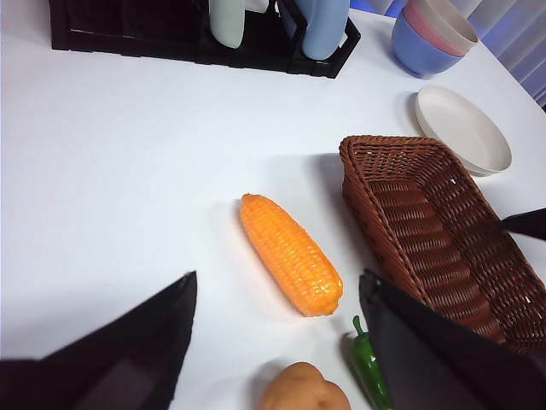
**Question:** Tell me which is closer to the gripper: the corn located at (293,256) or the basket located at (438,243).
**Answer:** corn

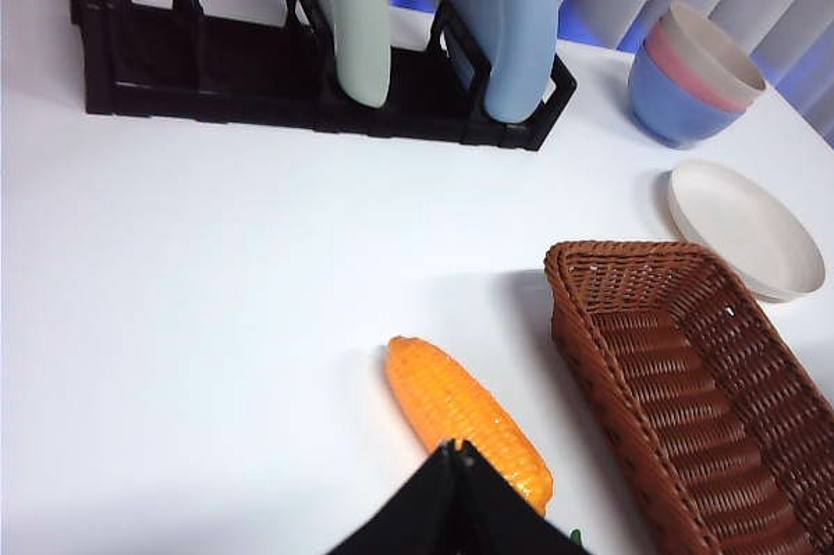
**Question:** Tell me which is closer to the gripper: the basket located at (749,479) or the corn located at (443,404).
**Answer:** corn

